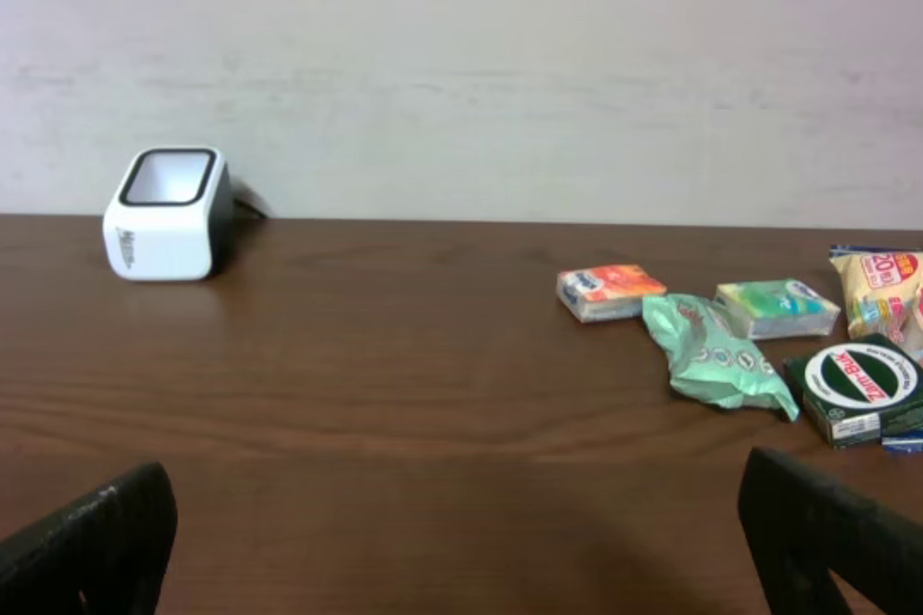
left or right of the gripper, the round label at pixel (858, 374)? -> Right
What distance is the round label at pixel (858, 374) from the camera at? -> 345mm
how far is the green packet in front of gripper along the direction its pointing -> 229mm
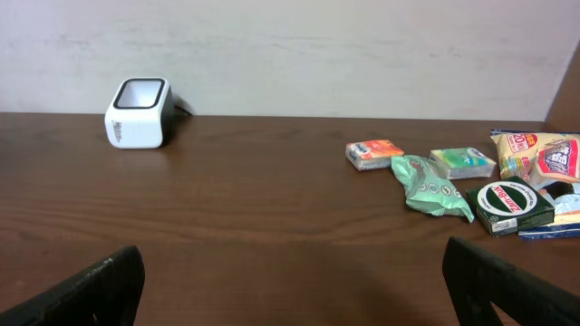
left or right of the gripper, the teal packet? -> Right
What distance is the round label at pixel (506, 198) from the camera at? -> 344mm
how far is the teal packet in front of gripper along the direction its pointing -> 228mm
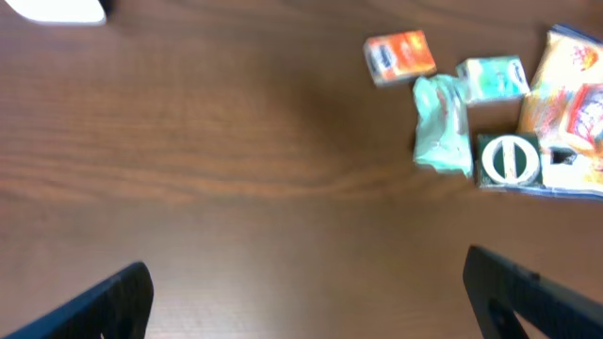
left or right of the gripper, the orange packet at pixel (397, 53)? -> Right
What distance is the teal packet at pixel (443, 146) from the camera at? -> 348mm
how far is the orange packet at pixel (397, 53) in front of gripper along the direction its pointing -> 322mm
